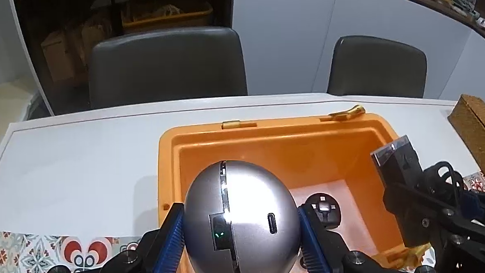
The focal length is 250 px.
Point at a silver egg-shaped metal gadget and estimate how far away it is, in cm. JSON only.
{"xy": [243, 230], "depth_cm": 9.5}
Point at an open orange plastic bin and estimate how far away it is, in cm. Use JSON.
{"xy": [376, 129], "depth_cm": 31.2}
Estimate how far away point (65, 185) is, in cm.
36.3
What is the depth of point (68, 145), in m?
0.422
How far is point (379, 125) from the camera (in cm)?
30.7
